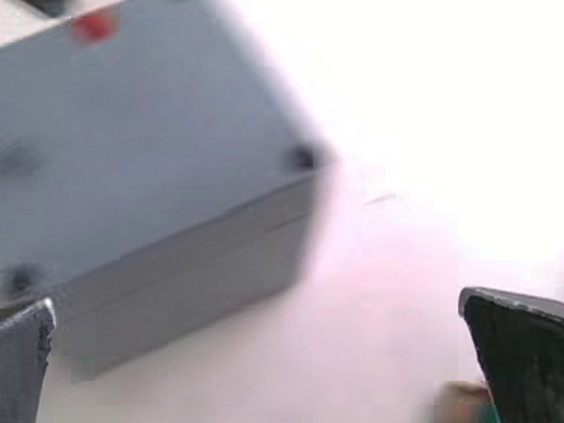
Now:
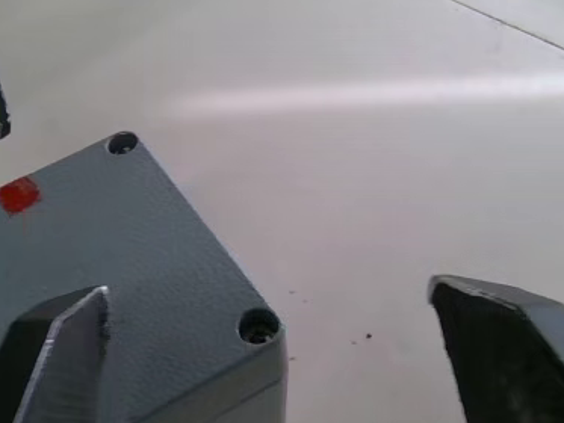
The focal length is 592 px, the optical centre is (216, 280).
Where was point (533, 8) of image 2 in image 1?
out of view
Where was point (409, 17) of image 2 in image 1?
out of view
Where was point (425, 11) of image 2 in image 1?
out of view
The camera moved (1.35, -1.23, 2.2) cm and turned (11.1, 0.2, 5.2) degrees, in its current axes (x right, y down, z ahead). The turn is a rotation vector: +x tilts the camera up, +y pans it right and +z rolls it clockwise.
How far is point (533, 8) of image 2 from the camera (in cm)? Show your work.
Same point in image 1: out of view, so can't triangulate
Estimated depth ≈ 24.9 cm
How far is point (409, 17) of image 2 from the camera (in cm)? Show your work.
Same point in image 1: out of view, so can't triangulate
Estimated depth ≈ 25.6 cm
